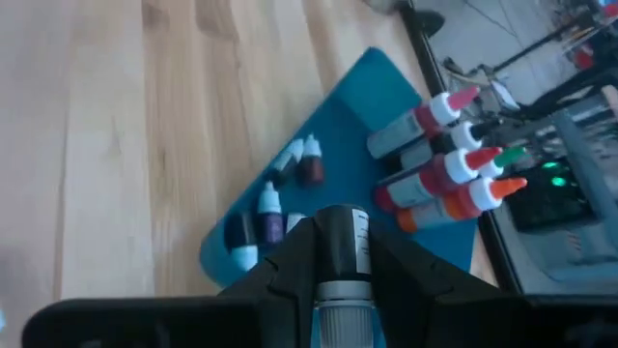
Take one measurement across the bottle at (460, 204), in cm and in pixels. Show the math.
Real span: about 11.7 cm
Edges: (402, 228), (524, 178)
Apparent span = sqrt((524 - 402)^2 + (228 - 178)^2) = 132 px
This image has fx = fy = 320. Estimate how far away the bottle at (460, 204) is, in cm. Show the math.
Distance from the camera = focal length * real span / apparent span = 320 * 11.7 / 132 = 28.4 cm
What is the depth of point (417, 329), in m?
0.065
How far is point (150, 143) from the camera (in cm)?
21.3
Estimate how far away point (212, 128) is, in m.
0.245
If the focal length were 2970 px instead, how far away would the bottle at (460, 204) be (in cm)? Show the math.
Distance from the camera = focal length * real span / apparent span = 2970 * 11.7 / 132 = 263.2 cm
